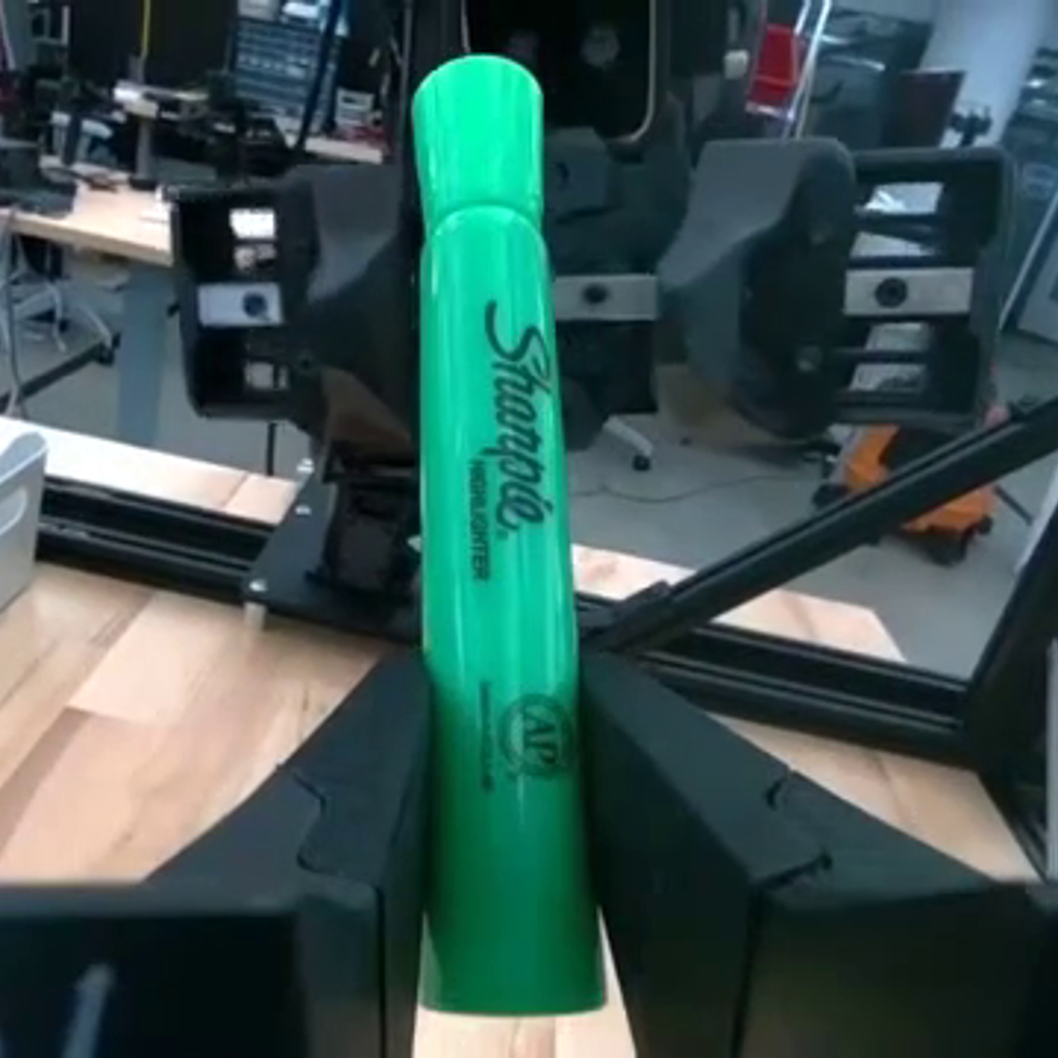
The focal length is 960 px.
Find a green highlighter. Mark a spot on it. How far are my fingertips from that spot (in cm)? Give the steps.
Where the fingertips would meet: at (510, 703), depth ≈ 11.0 cm
Green highlighter: at (515, 965), depth ≈ 8.9 cm
Ahead = object depth − fingertip depth = 8.9 − 11.0 = -2.1 cm
Right of the fingertips ≈ -0.1 cm
Down from the fingertips ≈ 2.1 cm
Straight-line distance = √(ahead² + right² + down²) = √((-2.1)² + (-0.1)² + 2.1²) = 3.0 cm
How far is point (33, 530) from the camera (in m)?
0.499
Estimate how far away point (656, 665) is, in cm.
52.9
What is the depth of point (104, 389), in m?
2.869
